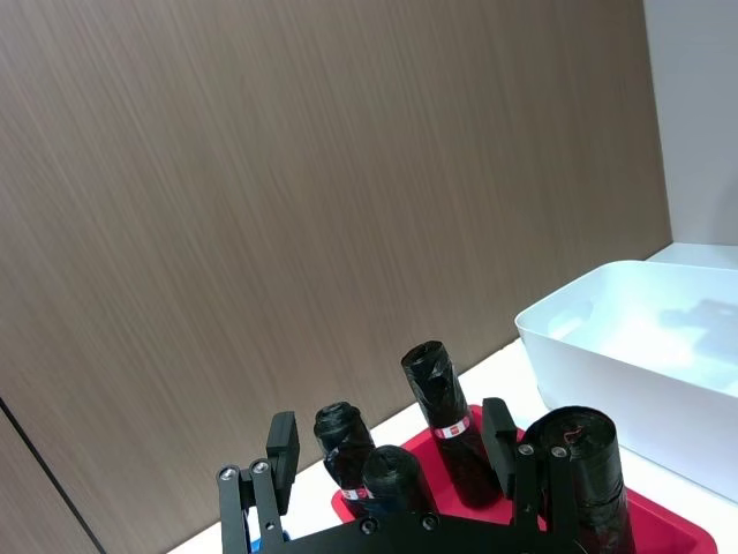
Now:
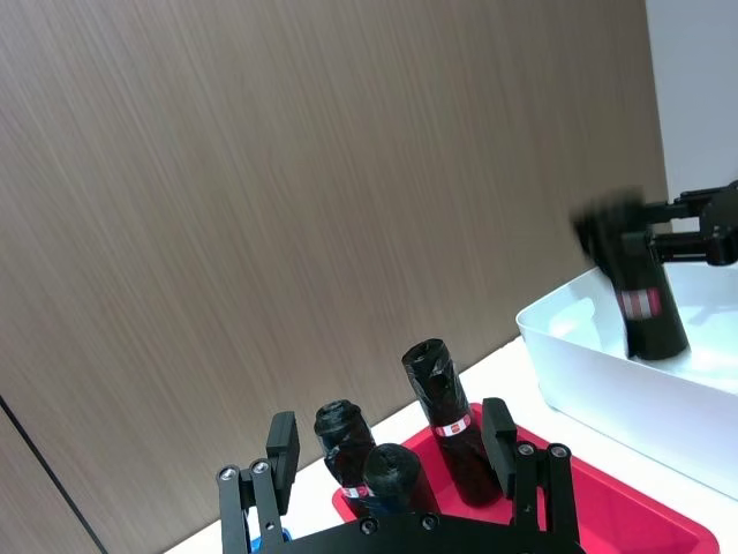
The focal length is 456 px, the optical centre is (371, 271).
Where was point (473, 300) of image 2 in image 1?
[472, 302]
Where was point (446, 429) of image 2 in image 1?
[445, 431]
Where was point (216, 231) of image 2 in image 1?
[215, 233]
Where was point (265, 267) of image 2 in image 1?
[265, 269]
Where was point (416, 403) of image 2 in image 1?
[416, 405]
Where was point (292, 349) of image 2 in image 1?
[291, 350]
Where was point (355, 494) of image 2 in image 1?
[355, 496]
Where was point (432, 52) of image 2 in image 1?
[432, 55]
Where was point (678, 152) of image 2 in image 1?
[676, 154]
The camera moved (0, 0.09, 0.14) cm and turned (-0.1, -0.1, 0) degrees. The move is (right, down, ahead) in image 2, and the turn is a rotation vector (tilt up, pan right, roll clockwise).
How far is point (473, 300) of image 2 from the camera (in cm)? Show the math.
In image 1: (472, 302)
Lens distortion: small
With the camera's turn undone = (472, 302) rotated by (0.1, 0.1, 0) degrees = (473, 301)
Shift in y = 301 − 300 = 1 px, too small to triangulate
Depth by eye ≈ 66.3 cm
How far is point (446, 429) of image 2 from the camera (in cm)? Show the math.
In image 1: (445, 431)
Lens distortion: small
With the camera's turn undone = (445, 431) rotated by (0.1, 0.1, 0) degrees = (446, 430)
Shift in y = 430 − 429 = 1 px, too small to triangulate
Depth by eye ≈ 41.1 cm
